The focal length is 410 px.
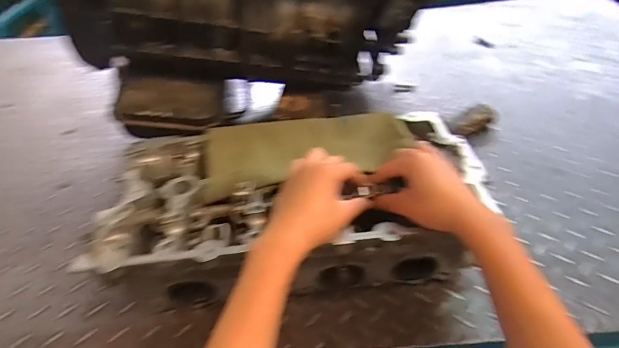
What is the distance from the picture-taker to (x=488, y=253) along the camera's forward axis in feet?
1.173

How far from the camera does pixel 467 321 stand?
0.484m

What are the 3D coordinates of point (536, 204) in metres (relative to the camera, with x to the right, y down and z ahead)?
(0.351, 0.047, 0.629)

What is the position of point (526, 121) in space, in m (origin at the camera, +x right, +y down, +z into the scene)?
(0.446, -0.108, 0.840)

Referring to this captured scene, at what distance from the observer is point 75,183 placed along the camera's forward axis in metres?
0.731

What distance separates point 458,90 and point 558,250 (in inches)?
16.83

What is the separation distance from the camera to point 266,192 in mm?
484

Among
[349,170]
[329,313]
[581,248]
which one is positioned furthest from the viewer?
[581,248]

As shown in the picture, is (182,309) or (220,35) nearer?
(182,309)

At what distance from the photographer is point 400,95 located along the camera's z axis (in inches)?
35.82

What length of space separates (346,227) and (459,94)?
22.49 inches

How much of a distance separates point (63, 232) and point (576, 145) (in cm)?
88.6

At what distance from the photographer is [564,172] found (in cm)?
68.1

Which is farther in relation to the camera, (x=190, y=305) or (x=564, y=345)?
(x=190, y=305)

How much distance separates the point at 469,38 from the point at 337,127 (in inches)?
29.55

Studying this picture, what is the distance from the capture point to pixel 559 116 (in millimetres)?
770

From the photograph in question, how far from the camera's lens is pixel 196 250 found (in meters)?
0.421

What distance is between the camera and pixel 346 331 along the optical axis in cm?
48.5

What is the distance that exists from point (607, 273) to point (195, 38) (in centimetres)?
74.3

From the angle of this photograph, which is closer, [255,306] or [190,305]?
[255,306]

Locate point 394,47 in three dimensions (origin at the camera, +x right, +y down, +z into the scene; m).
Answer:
(0.184, -0.275, 0.886)

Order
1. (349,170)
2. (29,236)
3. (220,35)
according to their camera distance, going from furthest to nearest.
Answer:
(220,35) → (29,236) → (349,170)

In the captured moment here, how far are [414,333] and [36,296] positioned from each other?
1.637ft
